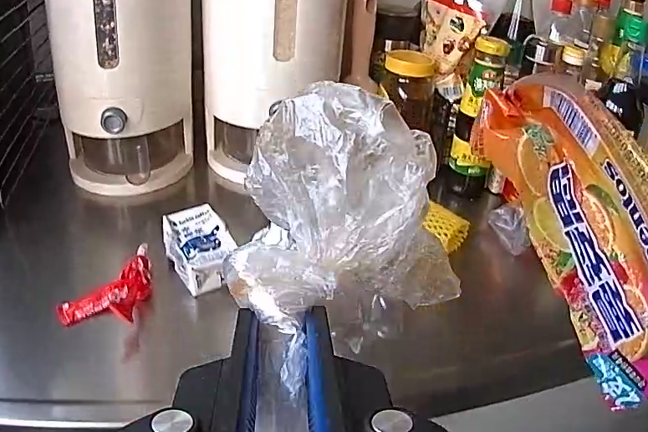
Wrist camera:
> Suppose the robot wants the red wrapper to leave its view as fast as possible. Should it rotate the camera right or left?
right
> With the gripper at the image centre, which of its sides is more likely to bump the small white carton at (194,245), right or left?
left
